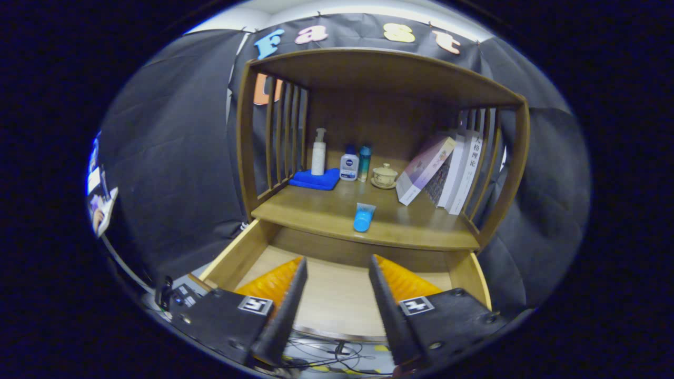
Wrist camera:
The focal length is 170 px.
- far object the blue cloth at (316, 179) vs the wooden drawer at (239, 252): blue cloth
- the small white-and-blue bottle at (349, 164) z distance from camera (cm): 54.9
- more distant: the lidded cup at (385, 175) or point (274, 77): lidded cup at (385, 175)
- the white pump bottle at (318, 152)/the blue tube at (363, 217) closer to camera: blue tube
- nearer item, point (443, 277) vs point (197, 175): point (443, 277)
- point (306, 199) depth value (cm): 43.0
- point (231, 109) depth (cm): 81.1
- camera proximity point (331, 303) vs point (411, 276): point (411, 276)
